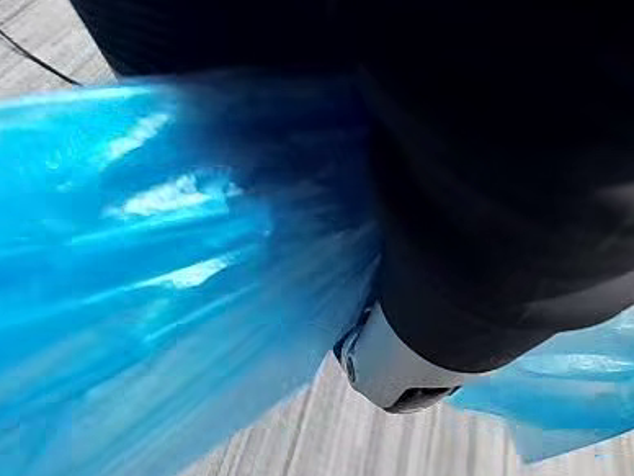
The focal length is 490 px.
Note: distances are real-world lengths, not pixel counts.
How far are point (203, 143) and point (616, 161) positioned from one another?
0.053 m

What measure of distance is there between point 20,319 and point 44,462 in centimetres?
3.4

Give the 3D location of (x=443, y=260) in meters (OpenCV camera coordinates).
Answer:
(0.019, 0.003, 0.075)

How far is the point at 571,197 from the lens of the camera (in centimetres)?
6.8

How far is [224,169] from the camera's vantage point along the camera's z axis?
0.072 m

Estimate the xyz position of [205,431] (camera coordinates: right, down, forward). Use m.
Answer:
(-0.023, 0.040, 0.103)

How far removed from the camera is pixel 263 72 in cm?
7.0

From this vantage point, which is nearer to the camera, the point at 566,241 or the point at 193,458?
the point at 566,241

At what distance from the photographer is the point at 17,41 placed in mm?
858

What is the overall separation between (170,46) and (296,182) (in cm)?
2.3

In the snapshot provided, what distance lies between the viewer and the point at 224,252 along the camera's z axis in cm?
7.8

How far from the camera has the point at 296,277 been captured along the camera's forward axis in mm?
88

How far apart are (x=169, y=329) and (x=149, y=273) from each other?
10 millimetres

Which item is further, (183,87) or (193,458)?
(193,458)

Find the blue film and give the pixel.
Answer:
(61, 298)

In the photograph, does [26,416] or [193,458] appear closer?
[26,416]

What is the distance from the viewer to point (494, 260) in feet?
0.252

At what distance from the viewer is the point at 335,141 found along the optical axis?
78mm
